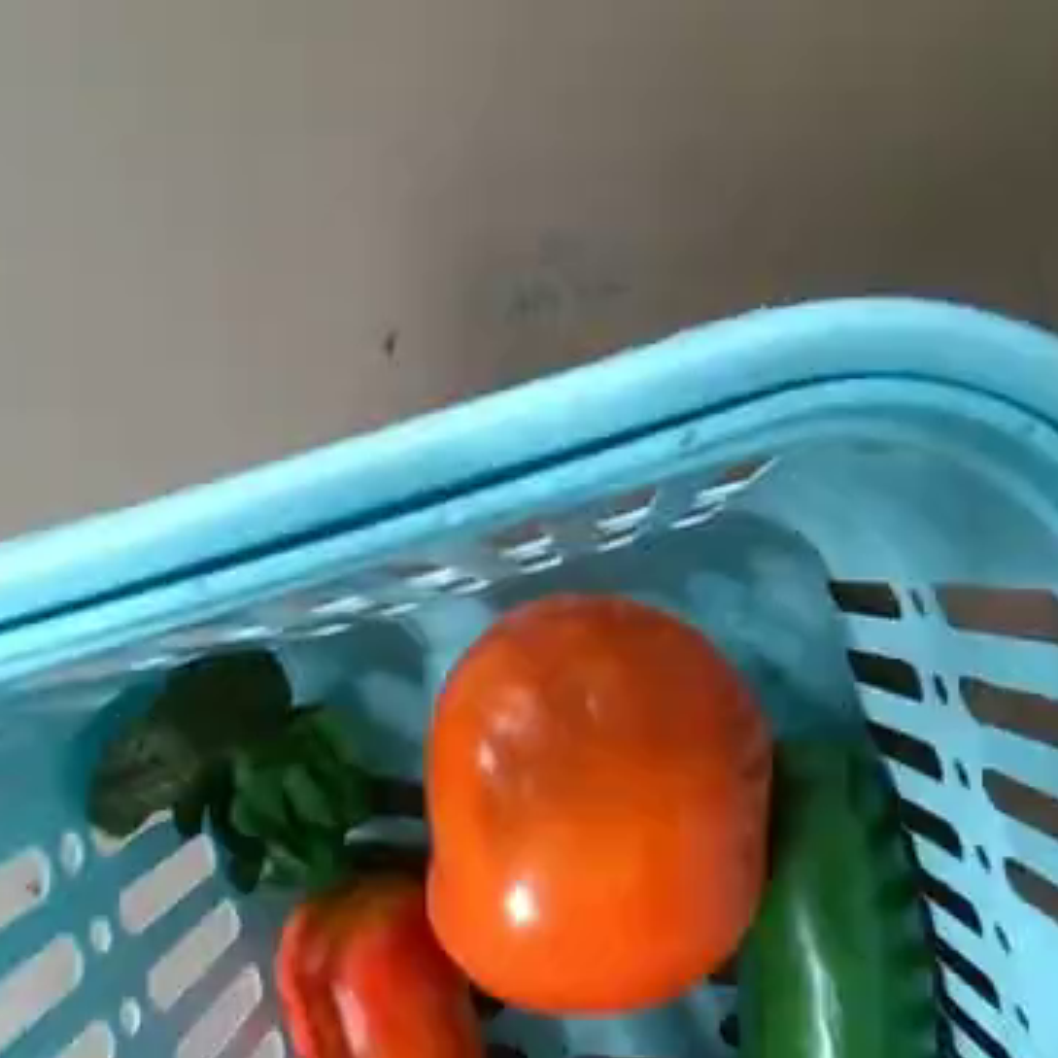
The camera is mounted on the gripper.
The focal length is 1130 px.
What is the distance between the green vegetable at 835,954 and the light-blue shopping basket at 945,534, measured point to point, in cm?
approximately 11 centimetres
Is the orange-red tomato at 601,750's width under 10 centimetres? Return a boolean.
true
How far away does the orange-red tomato at 601,750 sit from the point where this was shot, in cm?
approximately 20 centimetres
